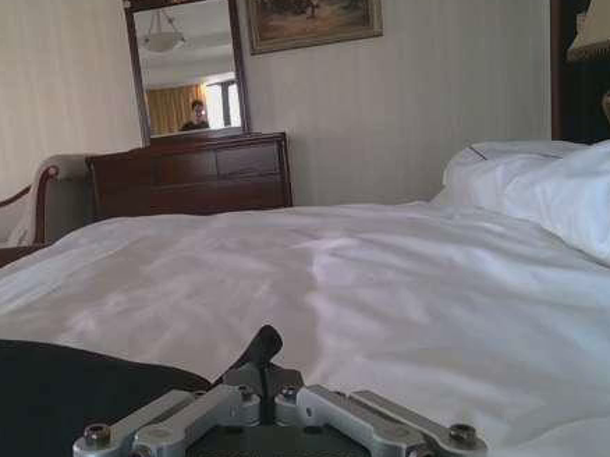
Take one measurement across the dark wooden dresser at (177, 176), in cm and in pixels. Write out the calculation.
True size ~ 113.3 cm
Opposite edges: (94, 183), (288, 169)
Size in pixels = sqrt((288 - 94)**2 + (183 - 169)**2) = 195 px
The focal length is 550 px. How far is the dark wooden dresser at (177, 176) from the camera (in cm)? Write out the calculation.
Depth = focal length * true size / size in pixels = 550 * 113.3 / 195 = 319.6 cm
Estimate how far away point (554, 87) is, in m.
3.097
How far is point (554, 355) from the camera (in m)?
0.418
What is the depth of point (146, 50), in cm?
342.3
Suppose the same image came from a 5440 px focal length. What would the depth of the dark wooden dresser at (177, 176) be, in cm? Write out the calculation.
Depth = focal length * true size / size in pixels = 5440 * 113.3 / 195 = 3160.8 cm
